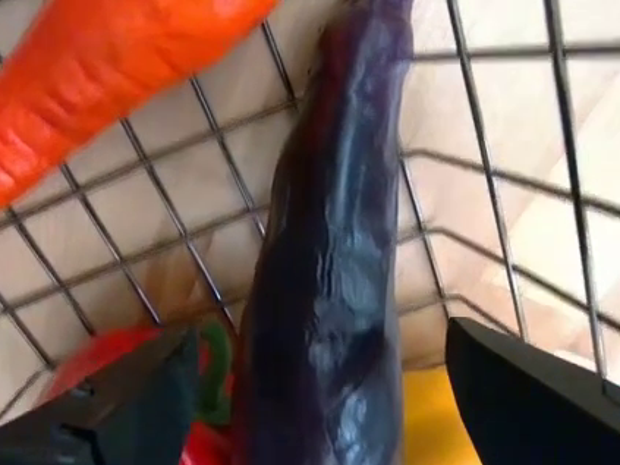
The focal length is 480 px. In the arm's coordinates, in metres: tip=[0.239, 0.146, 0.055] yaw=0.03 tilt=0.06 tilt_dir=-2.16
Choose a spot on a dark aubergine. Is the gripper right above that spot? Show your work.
Dark aubergine: at (326, 294)
Going straight down, the gripper lands at: (319, 345)
Gap right in the image ≈ 0.001 m
Gap up in the image ≈ 0.011 m
Image right, in the arm's axes = (cos(yaw), sin(yaw)) = (cos(0.03), sin(0.03)) = (1.000, 0.030)
Image up, in the arm's axes = (-sin(yaw), cos(yaw)) = (-0.030, 1.000)
Move = gap right × image right + gap up × image up = 0.001 × (1.000, 0.030) + 0.011 × (-0.030, 1.000) = (0.001, 0.011) m
Target = tip + move = (0.239, 0.146) + (0.001, 0.011) = (0.240, 0.157) m
Distance to move = √(0.001² + 0.011²) = 0.011 m
Lined up (within 0.02 m)? 0.011 < 0.02, so yes
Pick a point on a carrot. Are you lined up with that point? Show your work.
Carrot: at (68, 101)
Going straight down, the gripper lands at: (319, 345)
Gap right in the image ≈ -0.062 m
Gap up in the image ≈ 0.051 m
Image right, in the arm's axes = (cos(yaw), sin(yaw)) = (cos(0.03), sin(0.03)) = (1.000, 0.030)
Image up, in the arm's axes = (-sin(yaw), cos(yaw)) = (-0.030, 1.000)
Move = gap right × image right + gap up × image up = -0.062 × (1.000, 0.030) + 0.051 × (-0.030, 1.000) = (-0.064, 0.049) m
Target = tip + move = (0.239, 0.146) + (-0.064, 0.049) = (0.175, 0.195) m
Distance to move = √((-0.064)² + 0.049²) = 0.081 m
Lined up (within 0.02 m)? 0.081 ≥ 0.02, so no
